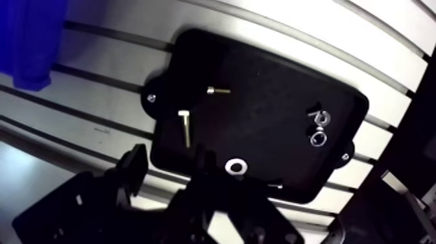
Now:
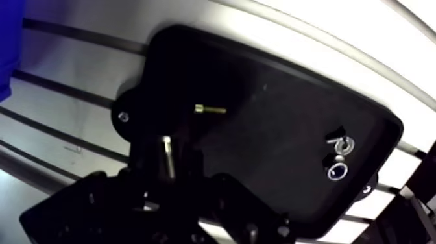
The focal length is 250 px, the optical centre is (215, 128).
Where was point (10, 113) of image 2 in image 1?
[43, 102]
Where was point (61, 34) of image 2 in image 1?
[99, 34]
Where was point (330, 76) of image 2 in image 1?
[307, 64]
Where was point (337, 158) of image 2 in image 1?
[317, 129]
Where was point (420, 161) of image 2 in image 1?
[391, 134]
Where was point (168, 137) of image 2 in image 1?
[187, 111]
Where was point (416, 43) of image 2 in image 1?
[376, 37]
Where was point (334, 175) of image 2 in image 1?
[316, 142]
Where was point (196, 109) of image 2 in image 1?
[208, 90]
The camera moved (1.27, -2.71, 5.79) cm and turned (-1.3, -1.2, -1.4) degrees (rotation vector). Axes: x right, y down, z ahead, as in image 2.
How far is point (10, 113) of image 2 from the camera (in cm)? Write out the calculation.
In image 1: (43, 102)
Lens distortion: too large to triangulate
Depth ≈ 19.9 cm
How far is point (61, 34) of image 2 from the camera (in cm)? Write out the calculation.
In image 1: (99, 34)
Lens distortion: too large to triangulate
Depth ≈ 16.0 cm
